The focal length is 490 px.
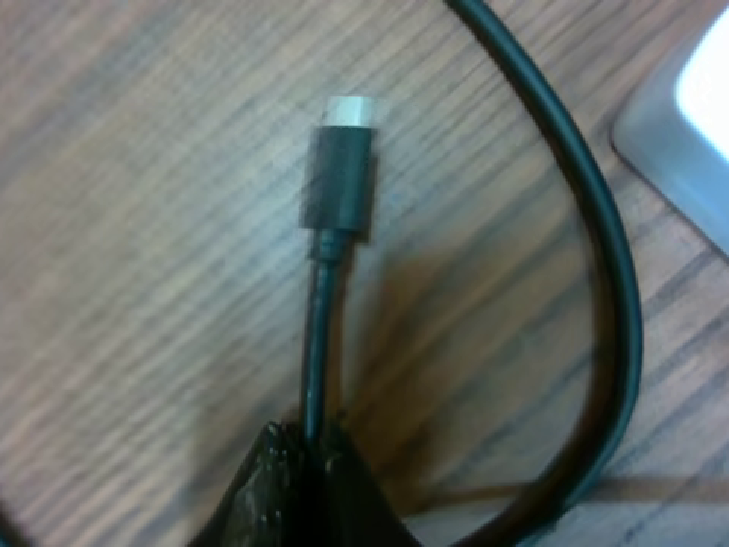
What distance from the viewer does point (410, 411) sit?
105 mm

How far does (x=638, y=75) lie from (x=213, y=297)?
0.099 metres

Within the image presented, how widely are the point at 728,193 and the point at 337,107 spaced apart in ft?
0.235

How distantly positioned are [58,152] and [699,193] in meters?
0.134

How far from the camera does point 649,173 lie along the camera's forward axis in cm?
10.0

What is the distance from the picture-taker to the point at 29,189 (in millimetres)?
112

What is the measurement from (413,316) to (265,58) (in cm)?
6.6

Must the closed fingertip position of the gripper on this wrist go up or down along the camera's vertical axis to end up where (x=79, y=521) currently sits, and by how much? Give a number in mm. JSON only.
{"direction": "down", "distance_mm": 24}

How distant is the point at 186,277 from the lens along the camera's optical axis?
0.109 metres

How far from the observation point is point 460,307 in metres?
0.105

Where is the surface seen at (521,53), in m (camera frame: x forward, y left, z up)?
(0.102, -0.031, 0.044)

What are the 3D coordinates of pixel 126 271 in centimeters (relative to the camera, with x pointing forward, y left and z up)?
(11.0, 5.6, 0.1)

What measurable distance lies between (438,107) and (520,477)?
0.079 metres

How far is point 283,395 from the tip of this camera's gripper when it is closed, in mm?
17

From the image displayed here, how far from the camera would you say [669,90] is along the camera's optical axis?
80mm

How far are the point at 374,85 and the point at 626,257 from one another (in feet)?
0.201

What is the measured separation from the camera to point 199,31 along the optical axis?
0.110 metres

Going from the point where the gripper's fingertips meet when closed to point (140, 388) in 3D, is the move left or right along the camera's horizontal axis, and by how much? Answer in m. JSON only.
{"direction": "left", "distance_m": 0.043}

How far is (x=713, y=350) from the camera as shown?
0.102m

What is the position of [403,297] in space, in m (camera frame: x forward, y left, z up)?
(0.106, -0.008, -0.005)

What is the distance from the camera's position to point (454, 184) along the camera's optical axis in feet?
0.347

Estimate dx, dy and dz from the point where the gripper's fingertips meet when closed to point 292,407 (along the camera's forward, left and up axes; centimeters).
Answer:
(1.3, 0.7, 0.5)
